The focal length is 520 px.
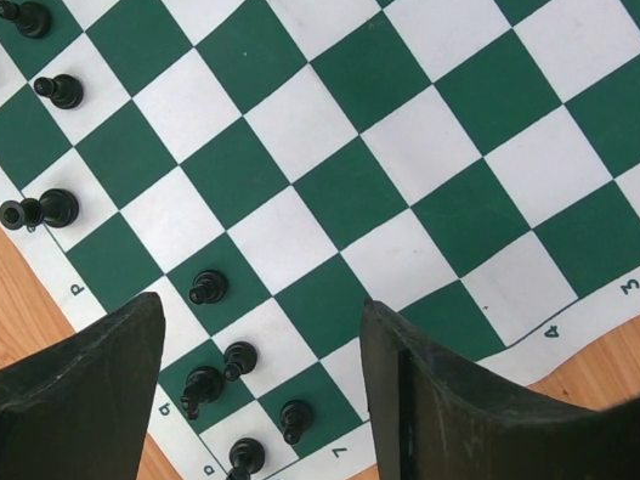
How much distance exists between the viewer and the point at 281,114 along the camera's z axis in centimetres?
22.8

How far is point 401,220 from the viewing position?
0.757 ft

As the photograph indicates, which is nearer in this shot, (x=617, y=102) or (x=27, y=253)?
(x=617, y=102)

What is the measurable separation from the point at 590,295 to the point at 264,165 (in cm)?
15.1

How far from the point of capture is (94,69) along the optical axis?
23.2 centimetres

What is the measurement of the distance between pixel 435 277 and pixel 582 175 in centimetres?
7.2

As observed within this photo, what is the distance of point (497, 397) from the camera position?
7.7cm

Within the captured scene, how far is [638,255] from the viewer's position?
225 mm

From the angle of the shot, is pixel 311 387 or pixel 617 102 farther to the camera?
pixel 311 387

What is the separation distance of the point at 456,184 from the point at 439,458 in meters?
0.167

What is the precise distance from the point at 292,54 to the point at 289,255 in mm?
88

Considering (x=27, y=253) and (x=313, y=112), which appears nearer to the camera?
(x=313, y=112)

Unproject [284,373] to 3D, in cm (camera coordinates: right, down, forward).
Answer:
(-1.7, 6.3, 24.6)

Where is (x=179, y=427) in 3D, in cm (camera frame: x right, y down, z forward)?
(-7.1, 9.4, 25.5)

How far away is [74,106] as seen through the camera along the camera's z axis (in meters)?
0.232

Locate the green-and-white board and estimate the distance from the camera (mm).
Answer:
[451,113], 223 mm

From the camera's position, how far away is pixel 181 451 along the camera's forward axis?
0.257 m

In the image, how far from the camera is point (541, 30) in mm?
215
